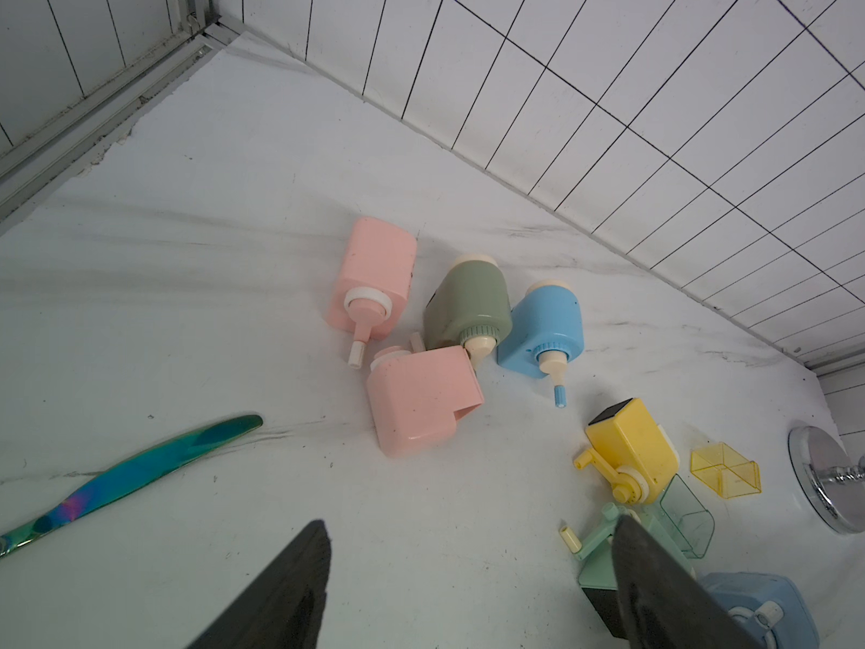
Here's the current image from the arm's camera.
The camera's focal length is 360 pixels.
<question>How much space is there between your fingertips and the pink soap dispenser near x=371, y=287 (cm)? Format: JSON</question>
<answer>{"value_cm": 19}</answer>
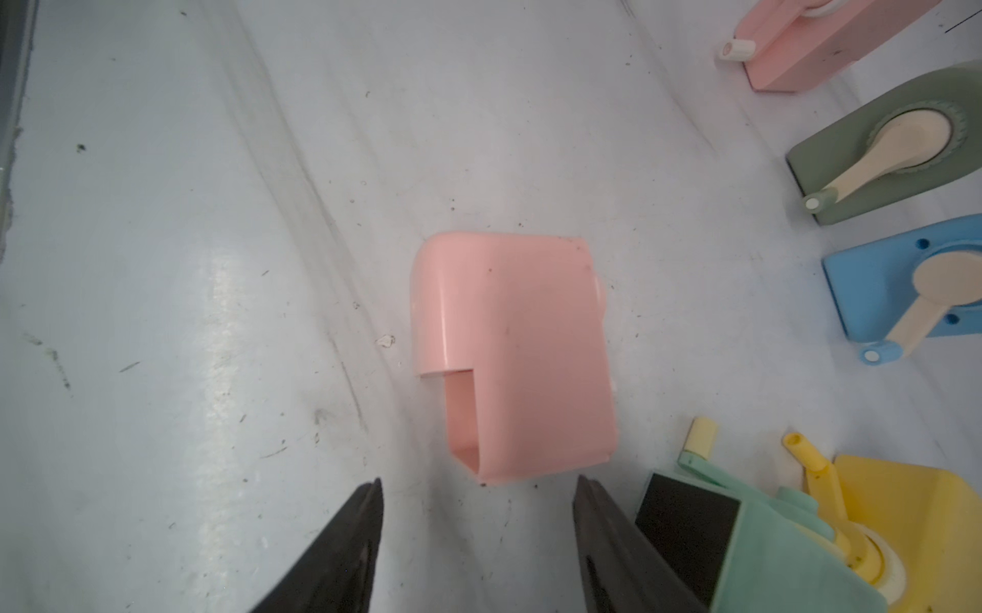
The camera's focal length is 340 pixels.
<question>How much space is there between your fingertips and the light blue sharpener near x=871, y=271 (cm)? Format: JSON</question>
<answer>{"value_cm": 28}</answer>
